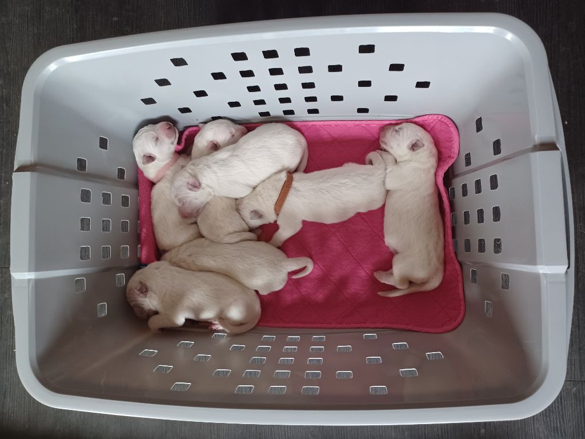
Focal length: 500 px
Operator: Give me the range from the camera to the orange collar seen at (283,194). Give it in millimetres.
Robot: roughly 720 millimetres
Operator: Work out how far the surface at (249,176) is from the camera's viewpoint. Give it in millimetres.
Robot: roughly 732 millimetres
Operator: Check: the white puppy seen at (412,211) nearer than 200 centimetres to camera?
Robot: yes
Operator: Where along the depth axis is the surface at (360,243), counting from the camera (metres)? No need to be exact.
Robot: roughly 0.77 metres
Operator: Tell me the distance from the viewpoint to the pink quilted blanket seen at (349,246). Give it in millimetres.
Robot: roughly 776 millimetres
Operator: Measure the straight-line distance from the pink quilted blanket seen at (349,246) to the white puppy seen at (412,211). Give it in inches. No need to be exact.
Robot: roughly 5 inches
